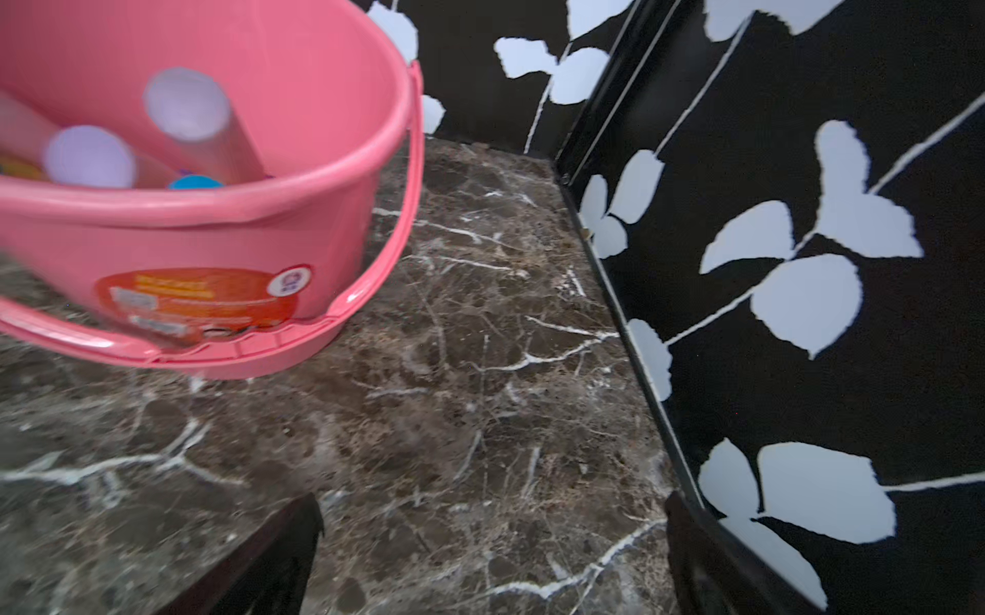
Q1. What translation, sideways and vertical only, points the jaws at the pink bucket at (213, 240)?
A1. 10.4 cm left and 5.4 cm up, then it's aligned.

Q2. Range to the pink bucket at (213, 240)?
A2. 12.9 cm.

